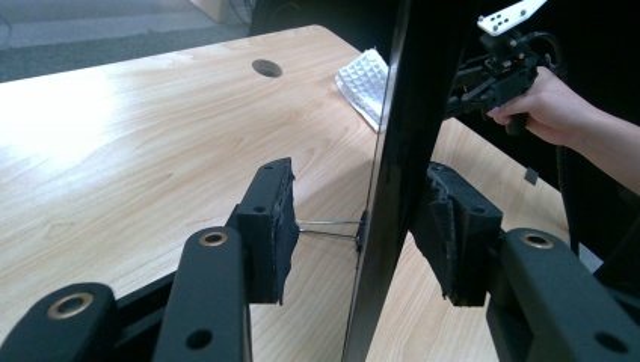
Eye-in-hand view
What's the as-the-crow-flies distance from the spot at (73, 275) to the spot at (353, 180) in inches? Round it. About 12 in.
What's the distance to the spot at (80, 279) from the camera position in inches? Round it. About 9 in.
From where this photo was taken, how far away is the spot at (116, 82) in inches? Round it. About 15 in.
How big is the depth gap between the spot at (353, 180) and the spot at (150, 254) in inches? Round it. About 6 in.
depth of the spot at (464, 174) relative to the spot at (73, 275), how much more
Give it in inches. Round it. About 10 in.
